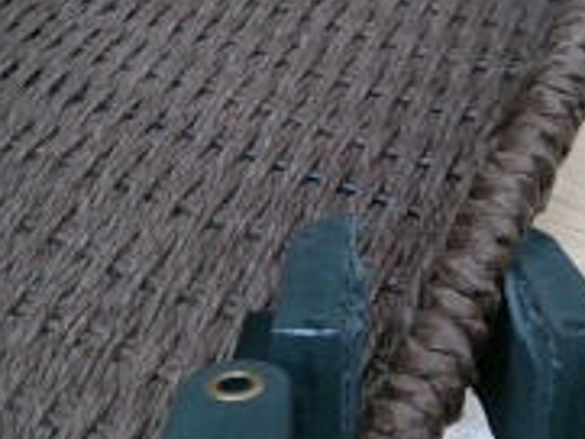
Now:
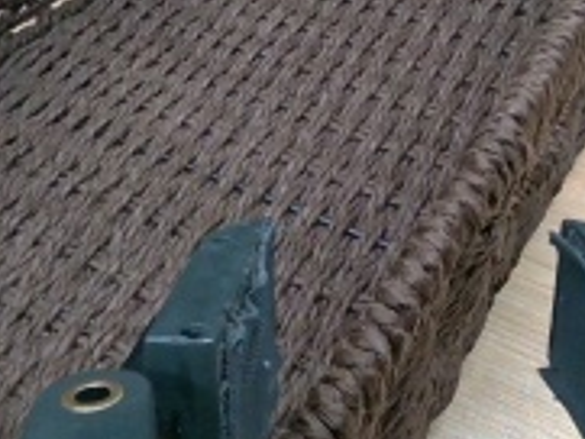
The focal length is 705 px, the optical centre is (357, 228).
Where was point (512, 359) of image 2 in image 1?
hidden
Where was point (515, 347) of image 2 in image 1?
hidden
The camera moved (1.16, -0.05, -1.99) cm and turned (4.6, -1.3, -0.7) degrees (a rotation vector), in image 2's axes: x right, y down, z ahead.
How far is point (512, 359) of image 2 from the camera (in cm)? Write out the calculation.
Same point in image 1: hidden, so can't triangulate
Estimated depth ≈ 22.8 cm
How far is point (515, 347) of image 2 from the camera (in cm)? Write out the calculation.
Same point in image 1: hidden, so can't triangulate
Estimated depth ≈ 23.1 cm
